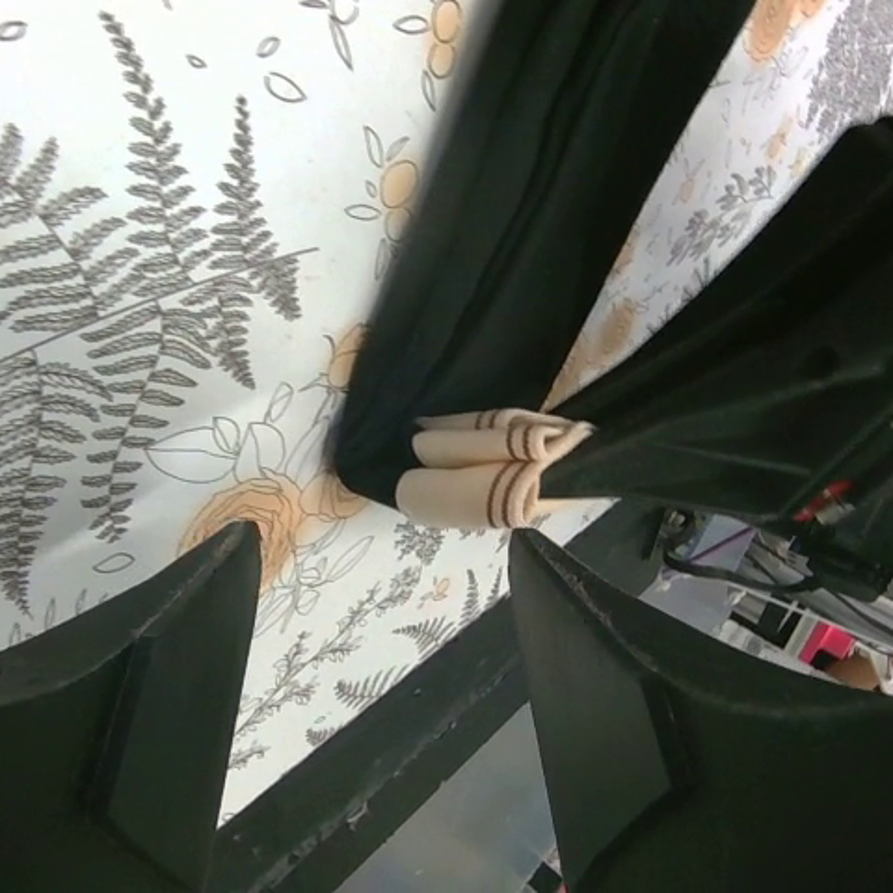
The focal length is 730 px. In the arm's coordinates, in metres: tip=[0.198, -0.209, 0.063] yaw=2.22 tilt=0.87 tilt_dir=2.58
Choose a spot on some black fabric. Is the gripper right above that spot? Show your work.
Black fabric: pixel (583, 92)
Going straight down, the gripper lands at: (240, 454)
Error right in the image: about 0.102 m
Error up in the image: about 0.070 m
Image right, in the arm's axes = (cos(yaw), sin(yaw)) = (cos(2.22), sin(2.22)) = (-0.605, 0.797)
Image up, in the arm's axes = (-sin(yaw), cos(yaw)) = (-0.797, -0.605)
Move = error right * image right + error up * image up = 0.102 * (-0.605, 0.797) + 0.070 * (-0.797, -0.605) = (-0.117, 0.039) m
Target = tip + move = (0.198, -0.209) + (-0.117, 0.039) = (0.081, -0.170) m
Distance to move = sqrt((-0.117)^2 + 0.039^2) = 0.123 m
Lined up (within 0.02 m)? 0.123 >= 0.02, so no
